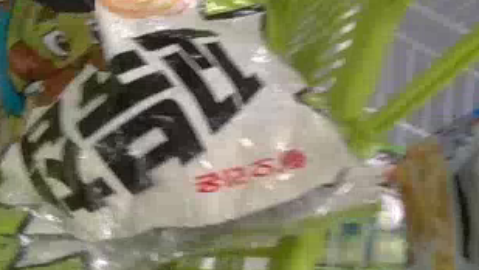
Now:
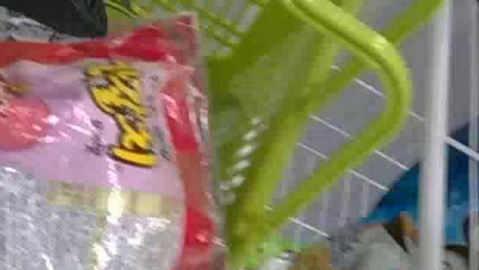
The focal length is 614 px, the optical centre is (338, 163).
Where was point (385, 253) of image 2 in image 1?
out of view
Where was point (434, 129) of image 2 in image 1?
out of view
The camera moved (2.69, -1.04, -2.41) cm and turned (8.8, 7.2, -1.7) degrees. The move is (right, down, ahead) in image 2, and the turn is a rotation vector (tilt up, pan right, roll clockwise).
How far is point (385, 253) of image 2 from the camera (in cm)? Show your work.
Same point in image 1: out of view, so can't triangulate
Depth by eye ≈ 49.1 cm
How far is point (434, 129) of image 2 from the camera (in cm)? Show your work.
Same point in image 1: out of view, so can't triangulate
Depth by eye ≈ 32.1 cm
